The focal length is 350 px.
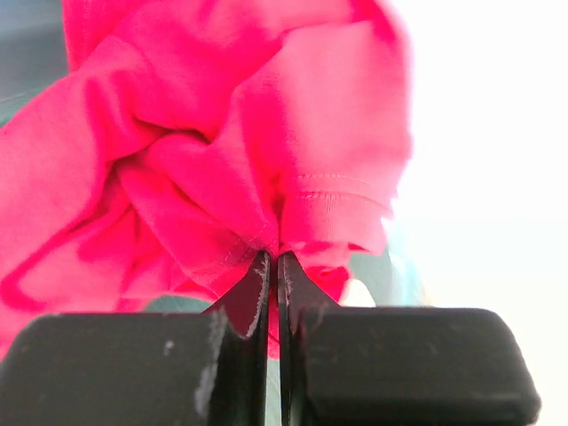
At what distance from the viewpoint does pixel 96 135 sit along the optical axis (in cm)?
13.7

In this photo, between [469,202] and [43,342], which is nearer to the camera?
[43,342]

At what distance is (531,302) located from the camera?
29.6 cm

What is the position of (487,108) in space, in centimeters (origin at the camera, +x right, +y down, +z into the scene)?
(14.4, -7.5, 24.5)

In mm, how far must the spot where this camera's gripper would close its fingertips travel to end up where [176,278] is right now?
49

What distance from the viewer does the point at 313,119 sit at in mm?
139

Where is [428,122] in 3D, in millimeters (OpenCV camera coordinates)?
(118, -76, 285)

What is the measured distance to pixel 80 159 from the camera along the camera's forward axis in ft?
0.450

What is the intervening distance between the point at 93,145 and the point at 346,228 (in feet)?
0.345

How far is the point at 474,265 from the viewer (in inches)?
12.60

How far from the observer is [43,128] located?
0.134 metres

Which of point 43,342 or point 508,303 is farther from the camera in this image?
point 508,303

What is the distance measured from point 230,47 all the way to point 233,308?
0.108 metres

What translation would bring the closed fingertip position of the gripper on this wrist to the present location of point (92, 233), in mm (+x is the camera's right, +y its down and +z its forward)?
(-80, -10, 1)

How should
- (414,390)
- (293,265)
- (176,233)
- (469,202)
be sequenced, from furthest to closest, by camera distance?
(469,202), (176,233), (293,265), (414,390)

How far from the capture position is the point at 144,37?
0.458 feet

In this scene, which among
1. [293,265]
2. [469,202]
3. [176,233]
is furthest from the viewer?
[469,202]

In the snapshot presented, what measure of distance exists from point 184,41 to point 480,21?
19.4 centimetres

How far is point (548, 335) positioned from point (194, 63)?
13.76 inches

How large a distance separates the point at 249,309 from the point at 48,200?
10.6cm

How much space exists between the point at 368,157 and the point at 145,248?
0.358 ft

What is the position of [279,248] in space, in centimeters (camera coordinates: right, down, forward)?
(-0.2, 1.4, 13.9)

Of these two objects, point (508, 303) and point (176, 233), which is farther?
point (508, 303)

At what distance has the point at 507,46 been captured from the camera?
0.722ft

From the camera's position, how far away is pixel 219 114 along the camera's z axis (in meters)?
0.145

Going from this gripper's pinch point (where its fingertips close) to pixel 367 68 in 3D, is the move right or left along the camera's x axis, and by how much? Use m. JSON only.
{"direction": "right", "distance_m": 0.039}

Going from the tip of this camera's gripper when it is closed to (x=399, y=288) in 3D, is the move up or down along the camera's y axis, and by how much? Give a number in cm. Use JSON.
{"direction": "down", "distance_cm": 5.4}
